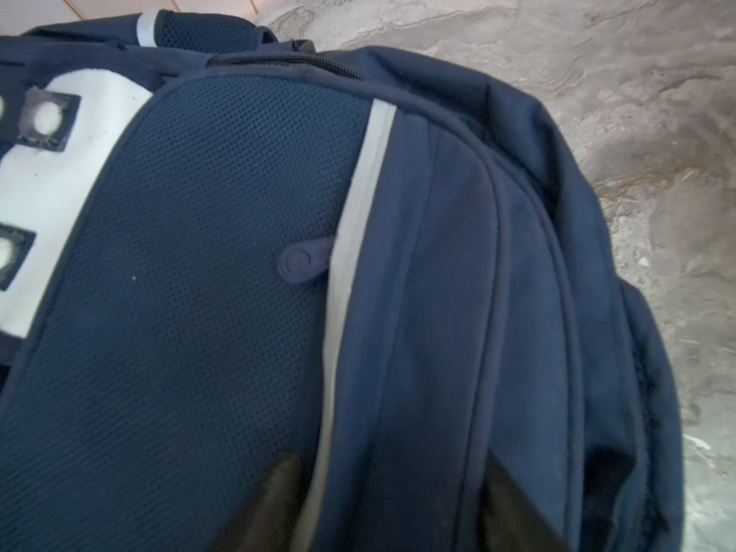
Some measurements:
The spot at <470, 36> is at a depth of 26 cm.
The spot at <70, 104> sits 16 cm from the camera.
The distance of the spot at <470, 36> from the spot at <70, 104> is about 28 cm.
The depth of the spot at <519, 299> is 10 cm.
